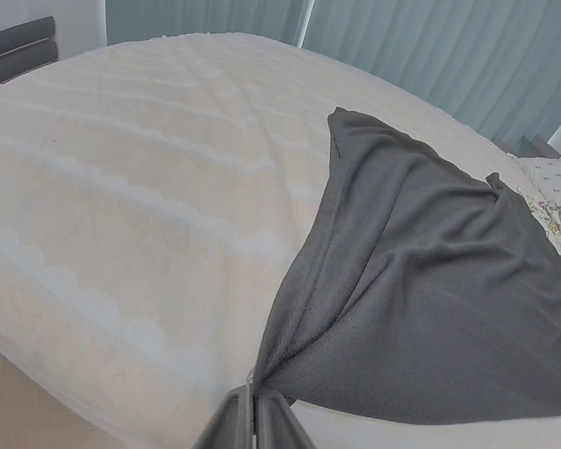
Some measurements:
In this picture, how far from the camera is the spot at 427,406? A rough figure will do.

0.10 metres

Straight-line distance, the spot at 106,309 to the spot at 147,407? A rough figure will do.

0.05 metres

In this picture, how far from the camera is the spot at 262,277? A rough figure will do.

0.13 metres

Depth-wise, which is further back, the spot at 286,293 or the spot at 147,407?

The spot at 286,293

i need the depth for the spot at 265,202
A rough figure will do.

0.17 metres

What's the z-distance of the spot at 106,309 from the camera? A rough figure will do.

0.09 metres

